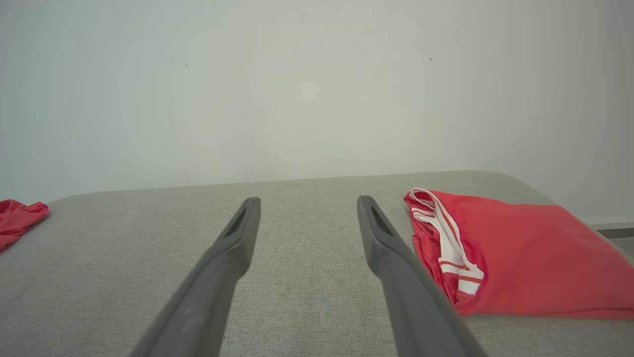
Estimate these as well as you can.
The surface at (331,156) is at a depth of 647 mm.
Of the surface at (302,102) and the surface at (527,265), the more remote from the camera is the surface at (302,102).
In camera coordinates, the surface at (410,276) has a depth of 72 mm.
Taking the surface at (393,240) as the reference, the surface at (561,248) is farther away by 143 mm.
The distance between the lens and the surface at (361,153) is 637 mm.
